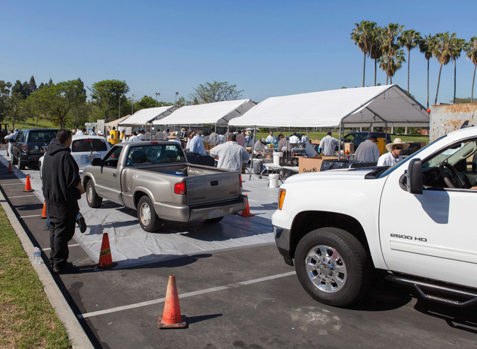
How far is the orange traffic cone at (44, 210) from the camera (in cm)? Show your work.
Edge pixels: (45, 202), (42, 218)
Real span ≈ 34.6 cm
Apparent span = sqrt((45 - 42)^2 + (218 - 202)^2) = 16 px
Focal length ≈ 390 px
Distance from the camera = focal length * real span / apparent span = 390 * 34.6 / 16 = 843.4 cm
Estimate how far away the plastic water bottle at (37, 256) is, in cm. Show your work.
Edge pixels: (37, 246), (38, 264)
Real span ≈ 23.9 cm
Apparent span = sqrt((38 - 37)^2 + (264 - 246)^2) = 18 px
Distance from the camera = focal length * real span / apparent span = 390 * 23.9 / 18 = 517.8 cm
